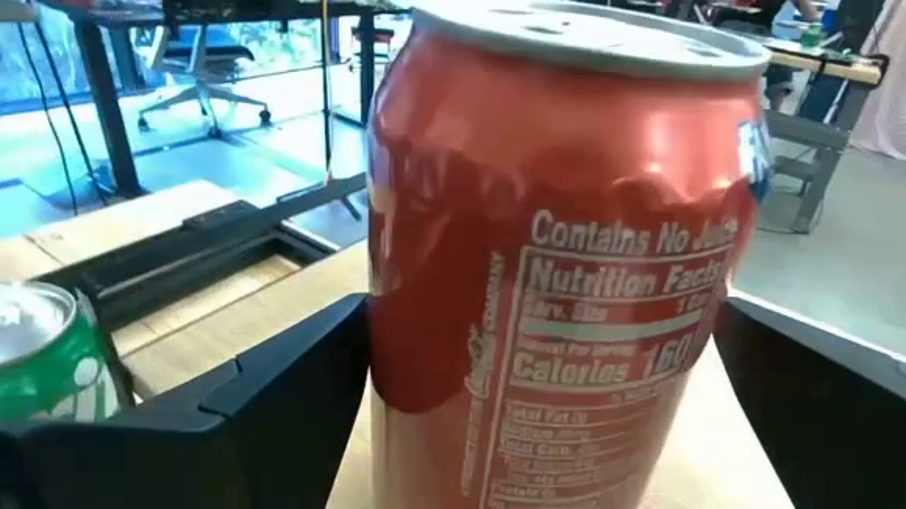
Cutting away the image from the bottom up, is the green can at (57, 381) gone before the red aluminium can at (570, 164)?
yes

To move the view from the red aluminium can at (570, 164) over to the green can at (57, 381), should the camera pan right or left?
left

Would a student be correct in claiming the camera is closer to the green can at (57, 381) than to the red aluminium can at (570, 164)?
no

If y increases upward from the bottom of the image, is the y of the green can at (57, 381) minus the y of the red aluminium can at (570, 164) negative or positive?
negative

